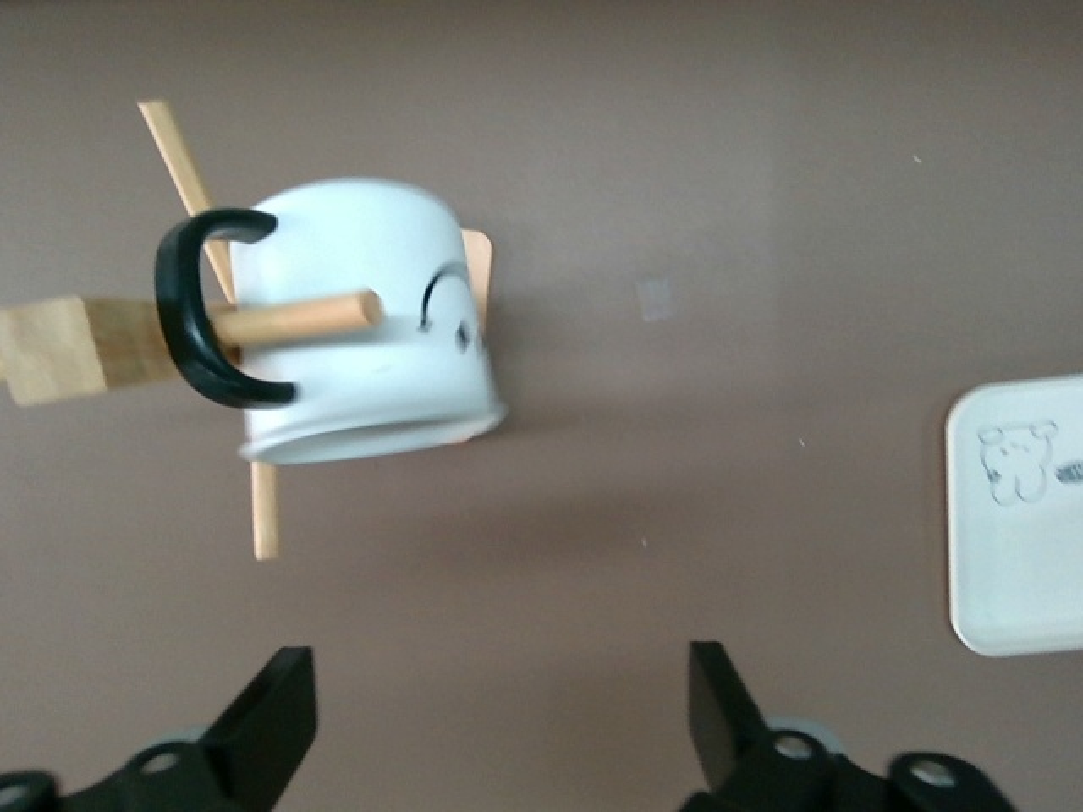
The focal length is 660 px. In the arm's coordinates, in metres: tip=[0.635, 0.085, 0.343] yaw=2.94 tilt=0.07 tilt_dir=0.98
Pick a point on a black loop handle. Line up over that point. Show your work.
Black loop handle: pixel (197, 356)
Going straight down, the gripper lands at: (546, 424)
Error right in the picture ≈ -0.083 m
Error up in the picture ≈ 0.077 m
Picture right, in the arm's axes = (cos(yaw), sin(yaw)) = (cos(2.94), sin(2.94)) = (-0.980, 0.200)
Picture up, in the arm's axes = (-sin(yaw), cos(yaw)) = (-0.200, -0.980)
Move = error right * picture right + error up * picture up = -0.083 * (-0.980, 0.200) + 0.077 * (-0.200, -0.980) = (0.066, -0.092) m
Target = tip + move = (0.635, 0.085) + (0.066, -0.092) = (0.701, -0.007) m
Length of the move = sqrt(0.066^2 + (-0.092)^2) = 0.113 m
Already lined up (within 0.02 m)? 0.113 >= 0.02, so no
